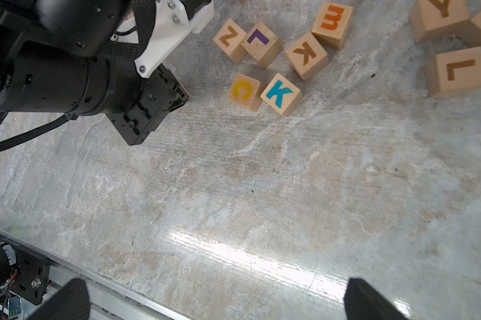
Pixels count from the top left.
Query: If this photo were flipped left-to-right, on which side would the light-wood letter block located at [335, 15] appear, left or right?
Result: left
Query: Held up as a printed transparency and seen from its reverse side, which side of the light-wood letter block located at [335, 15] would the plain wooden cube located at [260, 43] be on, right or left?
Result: right
